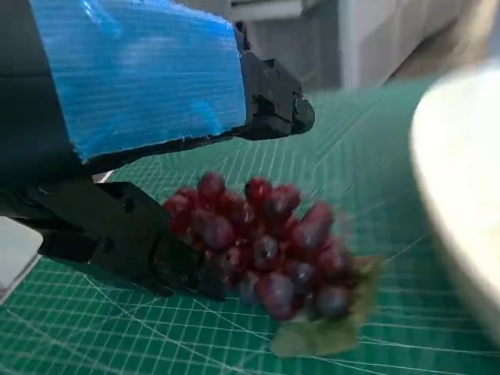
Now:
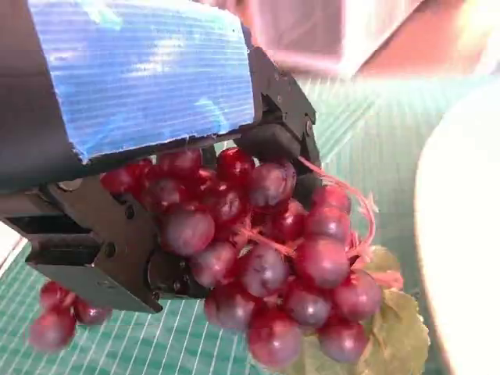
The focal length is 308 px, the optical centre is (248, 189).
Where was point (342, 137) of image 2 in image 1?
[343, 135]
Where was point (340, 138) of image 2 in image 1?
[341, 135]
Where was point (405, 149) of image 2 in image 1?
[400, 140]
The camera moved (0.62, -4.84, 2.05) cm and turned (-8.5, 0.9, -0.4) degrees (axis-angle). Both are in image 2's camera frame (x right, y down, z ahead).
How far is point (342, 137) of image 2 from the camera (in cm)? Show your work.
Same point in image 1: (343, 135)
Lens distortion: small
Without the rotation = (343, 135) rotated by (8.5, -0.9, 0.4) degrees = (342, 87)
Parallax in y = 87 − 137 = -50 px
Pixels from centre = 87 − 189 = -102 px
Depth = (focal length × move down − pixels from centre × move ahead) / parallax = (308 × (-4.84) − (-102) × 2.05) / (-50) = (-1490.72 − (-209.1)) / (-50) = -1281.62 / (-50) = 25.6 cm
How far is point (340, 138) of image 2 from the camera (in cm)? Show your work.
Same point in image 1: (341, 135)
Lens distortion: small
Without the rotation = (341, 135) rotated by (8.5, -0.9, 0.4) degrees = (340, 87)
Parallax in y = 87 − 138 = -51 px
Pixels from centre = 87 − 189 = -102 px
Depth = (focal length × move down − pixels from centre × move ahead) / parallax = (308 × (-4.84) − (-102) × 2.05) / (-51) = (-1490.72 − (-209.1)) / (-51) = -1281.62 / (-51) = 25.1 cm
